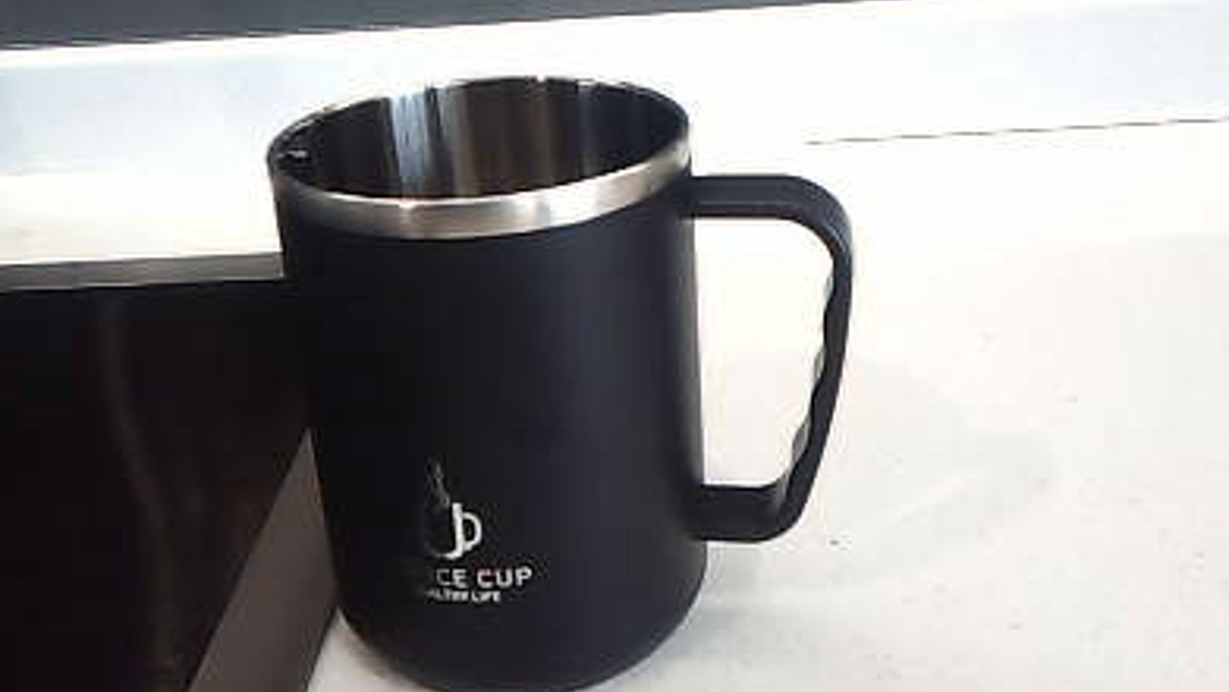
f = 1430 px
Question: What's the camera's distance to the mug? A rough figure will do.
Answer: It's roughly 258 millimetres from the lens.

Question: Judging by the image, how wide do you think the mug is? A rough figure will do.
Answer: Close to 107 millimetres.

